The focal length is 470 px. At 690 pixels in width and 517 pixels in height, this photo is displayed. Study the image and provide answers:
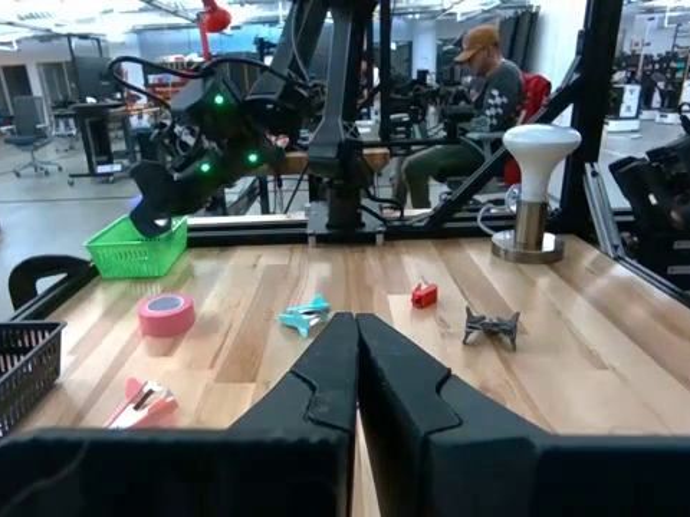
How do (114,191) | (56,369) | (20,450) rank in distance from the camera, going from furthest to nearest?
(114,191) > (56,369) > (20,450)

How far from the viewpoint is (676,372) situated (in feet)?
1.40

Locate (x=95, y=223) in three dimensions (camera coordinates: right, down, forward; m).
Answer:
(-1.934, -0.274, 3.468)

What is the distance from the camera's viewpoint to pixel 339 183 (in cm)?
73.9

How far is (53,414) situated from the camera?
36.9 cm

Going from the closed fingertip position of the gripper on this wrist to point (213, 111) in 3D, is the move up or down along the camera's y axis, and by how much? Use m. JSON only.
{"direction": "up", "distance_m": 0.190}

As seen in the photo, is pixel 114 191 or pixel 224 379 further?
pixel 114 191

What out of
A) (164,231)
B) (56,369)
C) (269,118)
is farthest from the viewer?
(164,231)

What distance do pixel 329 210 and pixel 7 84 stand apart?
4.71 metres

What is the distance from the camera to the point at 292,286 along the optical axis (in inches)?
24.11

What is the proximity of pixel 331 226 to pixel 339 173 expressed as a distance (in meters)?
0.10

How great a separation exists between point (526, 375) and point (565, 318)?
0.13 meters

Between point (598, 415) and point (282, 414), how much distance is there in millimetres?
384

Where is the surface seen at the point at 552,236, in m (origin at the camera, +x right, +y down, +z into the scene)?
(0.311, -0.034, 0.723)

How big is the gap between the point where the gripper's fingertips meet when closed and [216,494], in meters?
0.07

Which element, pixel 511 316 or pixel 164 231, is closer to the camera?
pixel 511 316

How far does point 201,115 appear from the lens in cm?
52.6

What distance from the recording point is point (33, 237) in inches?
128.52

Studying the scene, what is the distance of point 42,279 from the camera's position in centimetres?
61.5

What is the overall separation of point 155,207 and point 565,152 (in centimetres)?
53.5

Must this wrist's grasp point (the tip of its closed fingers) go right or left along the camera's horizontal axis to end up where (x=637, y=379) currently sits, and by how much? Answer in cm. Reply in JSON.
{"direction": "right", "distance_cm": 24.9}

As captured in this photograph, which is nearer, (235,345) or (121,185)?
(235,345)

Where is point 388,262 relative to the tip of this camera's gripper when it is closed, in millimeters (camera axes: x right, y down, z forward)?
(60, -15, 581)

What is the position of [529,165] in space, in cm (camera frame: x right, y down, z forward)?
(24.9, -12.6, 64.9)

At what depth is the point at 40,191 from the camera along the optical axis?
4.06 m

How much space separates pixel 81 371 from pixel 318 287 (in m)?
0.29

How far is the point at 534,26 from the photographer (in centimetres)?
343.8
